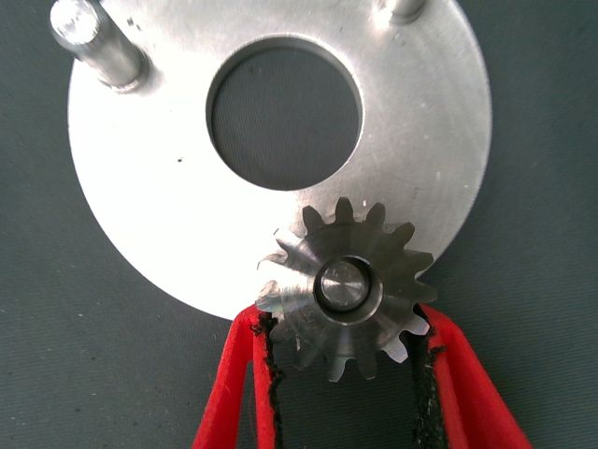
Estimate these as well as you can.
Operator: the depth at the small shiny steel toothed gear near column 347, row 284 (inches)? Number only.
Robot: 3.2
Operator: How far apart, point to point, are point column 170, row 414 and the small shiny steel toothed gear near column 347, row 284 (inches)? Number only.
Robot: 3.3
Operator: What's the depth of point column 170, row 414 in this frame (inches)? Number only.
Robot: 4.8
Operator: How far away does point column 24, row 166 sit from the point where this was shot (inches)? Number only.
Robot: 4.7
Operator: depth of point column 12, row 208
Give it in inches. Number only.
Robot: 4.7
